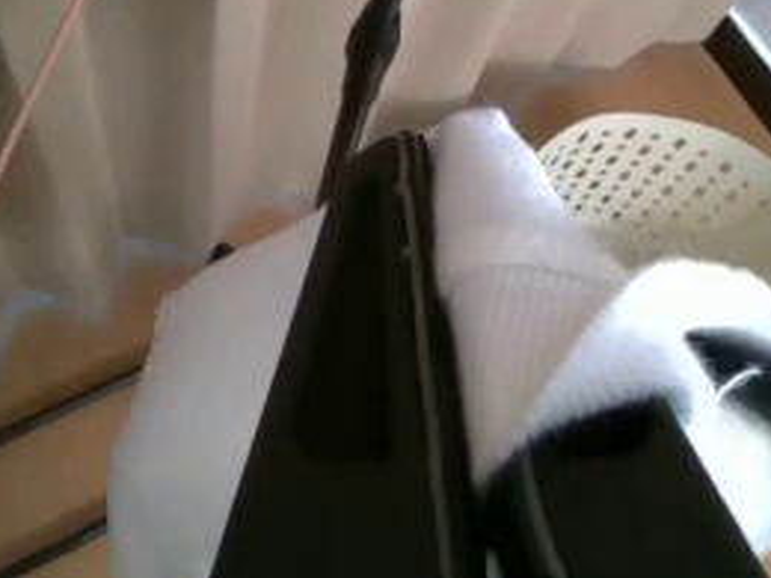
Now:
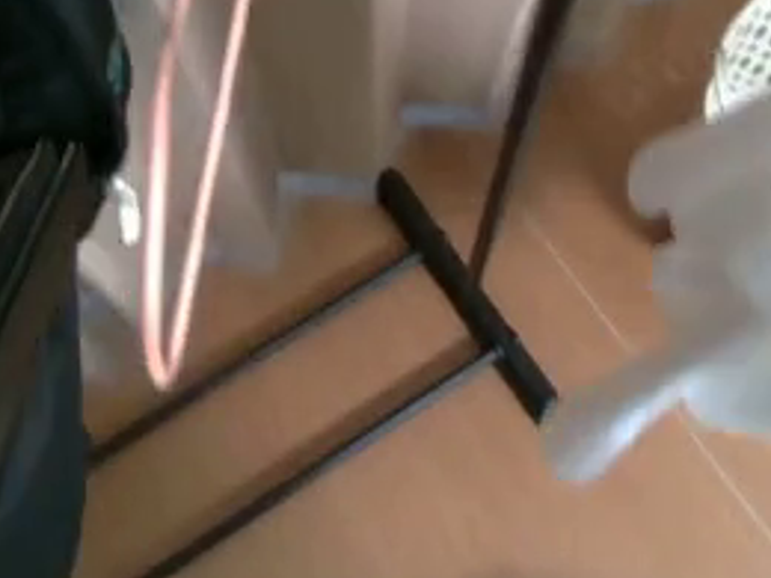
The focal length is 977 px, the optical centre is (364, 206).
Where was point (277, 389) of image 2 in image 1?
[84, 441]
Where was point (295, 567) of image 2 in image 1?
out of view
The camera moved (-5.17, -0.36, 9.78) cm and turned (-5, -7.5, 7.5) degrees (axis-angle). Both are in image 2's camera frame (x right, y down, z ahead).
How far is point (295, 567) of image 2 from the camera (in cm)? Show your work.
Match in image 1: out of view, so can't triangulate
Estimated depth ≈ 119.1 cm
